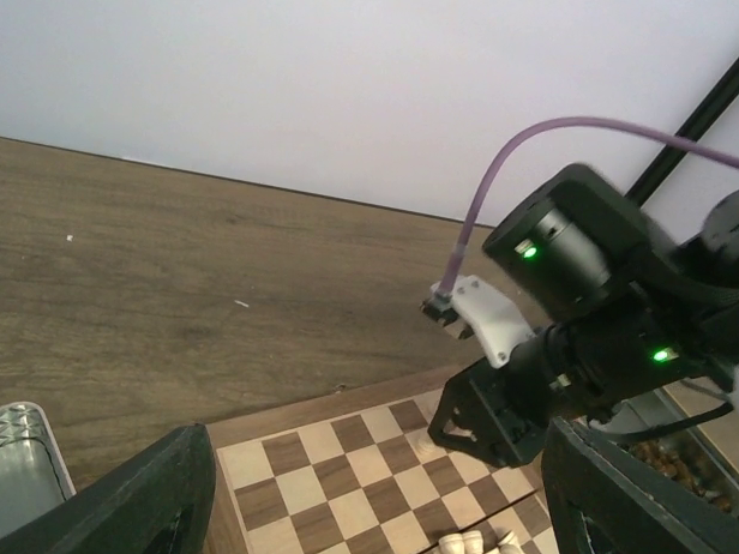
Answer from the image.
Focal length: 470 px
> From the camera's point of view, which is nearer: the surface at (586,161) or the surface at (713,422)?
the surface at (713,422)
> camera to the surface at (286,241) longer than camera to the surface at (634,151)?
no
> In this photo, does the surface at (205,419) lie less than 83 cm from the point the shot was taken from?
yes
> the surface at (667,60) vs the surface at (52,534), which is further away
the surface at (667,60)
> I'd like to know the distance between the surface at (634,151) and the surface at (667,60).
16.7 cm
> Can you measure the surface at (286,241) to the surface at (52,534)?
55.6 cm
